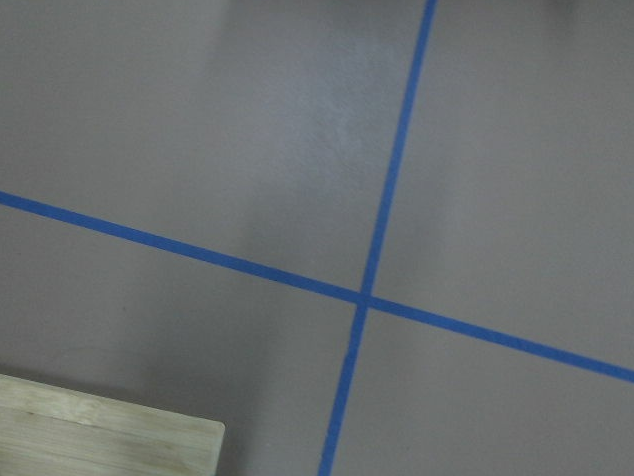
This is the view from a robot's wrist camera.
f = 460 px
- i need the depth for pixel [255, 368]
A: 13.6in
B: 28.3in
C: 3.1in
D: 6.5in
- A
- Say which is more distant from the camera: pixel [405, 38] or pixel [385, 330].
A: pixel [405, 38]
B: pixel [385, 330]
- A
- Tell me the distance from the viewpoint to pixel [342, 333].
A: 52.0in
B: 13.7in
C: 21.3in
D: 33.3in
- B
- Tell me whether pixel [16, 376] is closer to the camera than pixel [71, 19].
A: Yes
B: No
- A
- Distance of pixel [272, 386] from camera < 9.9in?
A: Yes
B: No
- B
